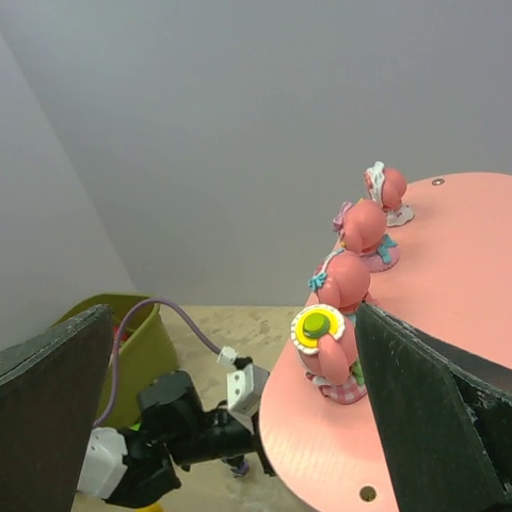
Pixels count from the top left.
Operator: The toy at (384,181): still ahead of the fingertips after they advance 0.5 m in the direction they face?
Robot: No
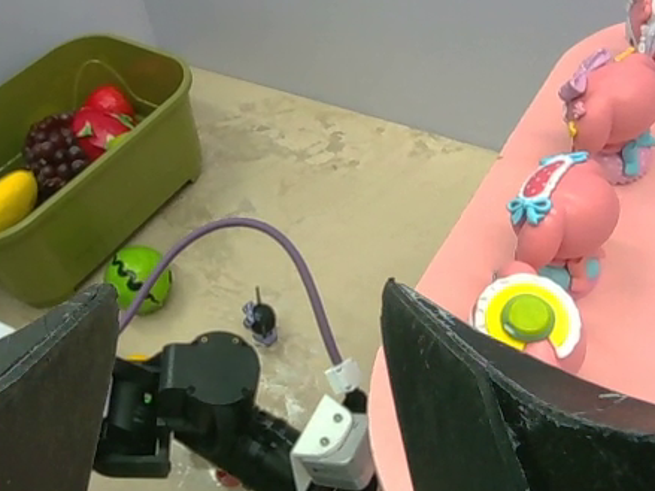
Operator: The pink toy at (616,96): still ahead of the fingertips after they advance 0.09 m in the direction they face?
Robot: Yes
